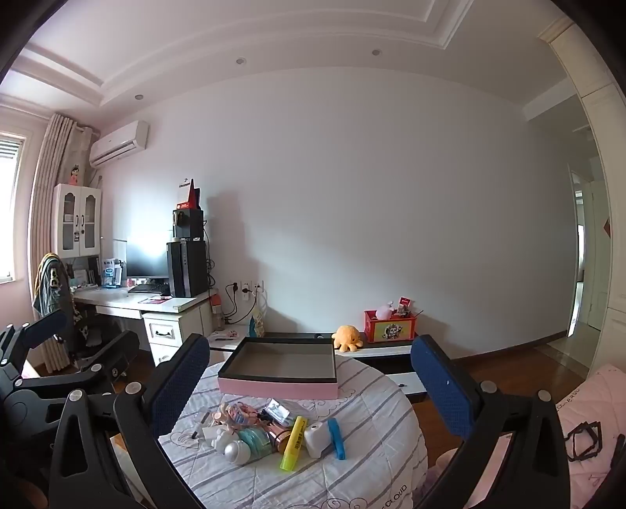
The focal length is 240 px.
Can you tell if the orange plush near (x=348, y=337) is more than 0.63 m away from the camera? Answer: yep
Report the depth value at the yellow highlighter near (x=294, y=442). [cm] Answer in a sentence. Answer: In camera coordinates, the yellow highlighter near (x=294, y=442) has a depth of 31.9 cm.
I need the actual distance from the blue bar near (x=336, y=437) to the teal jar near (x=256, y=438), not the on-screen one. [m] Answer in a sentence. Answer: The distance of the blue bar near (x=336, y=437) from the teal jar near (x=256, y=438) is about 0.139 m.
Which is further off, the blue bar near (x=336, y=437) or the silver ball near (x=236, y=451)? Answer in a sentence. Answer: Between the blue bar near (x=336, y=437) and the silver ball near (x=236, y=451), the greater distance from the camera belongs to the blue bar.
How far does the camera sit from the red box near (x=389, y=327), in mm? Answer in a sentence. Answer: The camera is separated from the red box near (x=389, y=327) by 1496 mm.
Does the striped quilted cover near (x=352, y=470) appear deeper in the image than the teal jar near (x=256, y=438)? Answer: nope
